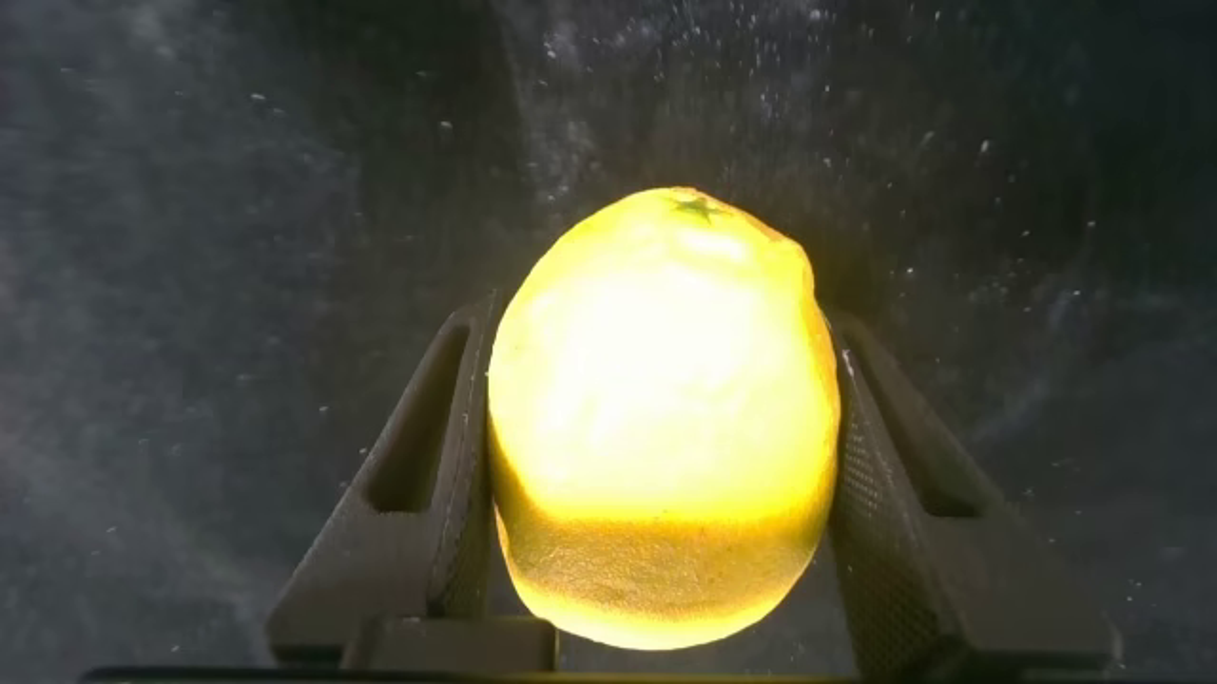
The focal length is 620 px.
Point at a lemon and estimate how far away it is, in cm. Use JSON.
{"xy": [666, 401], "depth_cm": 9.3}
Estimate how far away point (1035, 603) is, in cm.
7.4
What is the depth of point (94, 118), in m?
0.136
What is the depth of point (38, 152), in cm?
14.0
